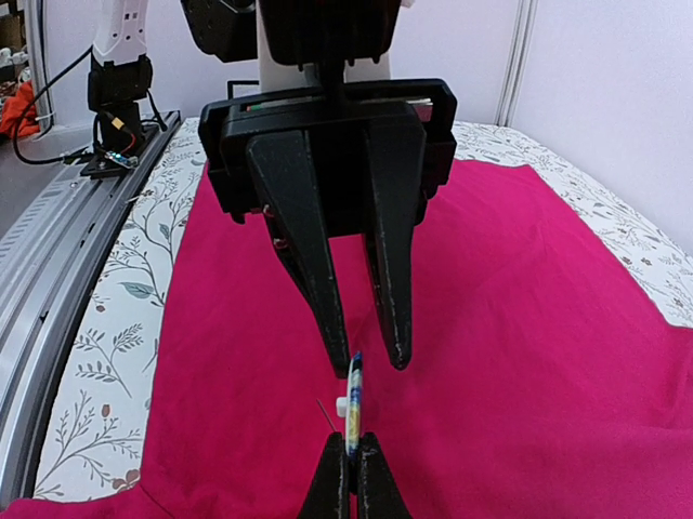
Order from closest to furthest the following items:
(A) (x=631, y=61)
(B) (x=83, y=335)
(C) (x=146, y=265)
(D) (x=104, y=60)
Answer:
(B) (x=83, y=335) → (C) (x=146, y=265) → (D) (x=104, y=60) → (A) (x=631, y=61)

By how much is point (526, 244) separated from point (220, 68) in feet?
2.024

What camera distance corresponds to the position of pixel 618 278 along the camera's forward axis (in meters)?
0.304

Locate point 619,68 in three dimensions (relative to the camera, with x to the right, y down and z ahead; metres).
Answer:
(0.473, -0.330, 0.462)

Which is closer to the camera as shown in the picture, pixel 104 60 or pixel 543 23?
pixel 104 60

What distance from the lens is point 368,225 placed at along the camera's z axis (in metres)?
0.117

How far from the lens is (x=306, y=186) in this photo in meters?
0.111

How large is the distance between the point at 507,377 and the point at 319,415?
117 mm

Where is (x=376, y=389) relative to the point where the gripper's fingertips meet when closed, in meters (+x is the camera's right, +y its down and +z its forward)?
(0.014, 0.021, 0.102)

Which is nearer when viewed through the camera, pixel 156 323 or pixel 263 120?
pixel 263 120

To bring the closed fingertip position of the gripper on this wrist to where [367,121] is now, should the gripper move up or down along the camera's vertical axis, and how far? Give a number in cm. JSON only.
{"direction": "up", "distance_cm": 9.8}

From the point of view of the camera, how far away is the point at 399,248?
0.106 meters

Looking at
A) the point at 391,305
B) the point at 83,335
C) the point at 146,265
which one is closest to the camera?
the point at 391,305

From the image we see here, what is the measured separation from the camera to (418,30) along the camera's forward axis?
64.9 centimetres

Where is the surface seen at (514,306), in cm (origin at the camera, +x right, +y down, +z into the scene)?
(12.7, 3.7, 26.1)

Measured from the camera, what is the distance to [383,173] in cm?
11.4

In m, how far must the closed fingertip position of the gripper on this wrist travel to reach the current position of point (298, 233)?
0.063

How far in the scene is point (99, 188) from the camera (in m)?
0.362

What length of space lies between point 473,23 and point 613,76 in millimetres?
322

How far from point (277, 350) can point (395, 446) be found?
0.088m

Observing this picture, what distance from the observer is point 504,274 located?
293 mm

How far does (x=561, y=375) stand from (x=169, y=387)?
9.48 inches

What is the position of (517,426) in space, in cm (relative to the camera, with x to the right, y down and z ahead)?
(9.5, 9.5, 17.7)

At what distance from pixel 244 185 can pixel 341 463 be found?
0.110 metres

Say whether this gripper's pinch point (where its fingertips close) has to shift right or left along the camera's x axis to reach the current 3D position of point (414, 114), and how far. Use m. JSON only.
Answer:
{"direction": "right", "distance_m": 0.022}

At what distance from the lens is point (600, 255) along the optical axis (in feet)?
1.103

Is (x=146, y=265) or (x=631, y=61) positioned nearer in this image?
(x=146, y=265)
